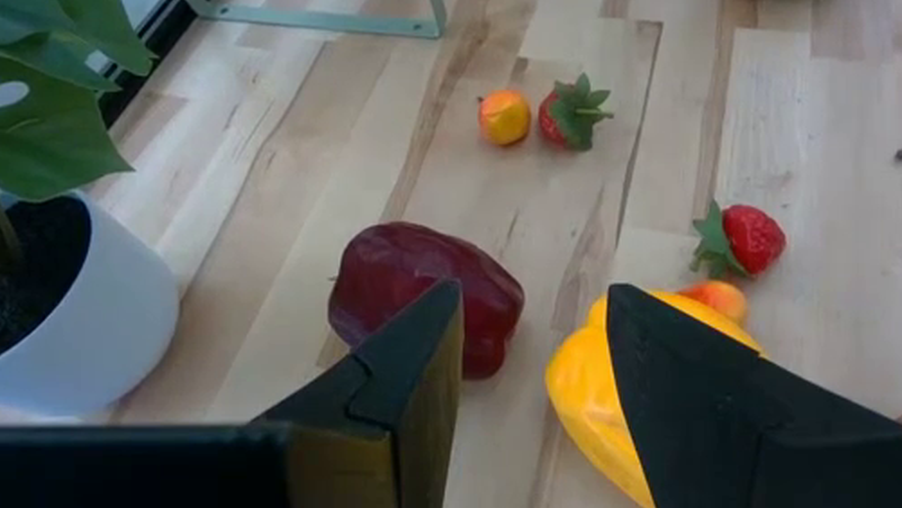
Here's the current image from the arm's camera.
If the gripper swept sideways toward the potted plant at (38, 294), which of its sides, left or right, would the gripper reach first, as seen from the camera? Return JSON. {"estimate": "right"}
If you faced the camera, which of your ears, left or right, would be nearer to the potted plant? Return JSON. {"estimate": "right"}
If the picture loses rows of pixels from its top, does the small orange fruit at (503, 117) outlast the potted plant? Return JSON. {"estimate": "no"}
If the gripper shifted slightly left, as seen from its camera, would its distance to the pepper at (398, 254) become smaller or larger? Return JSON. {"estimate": "smaller"}
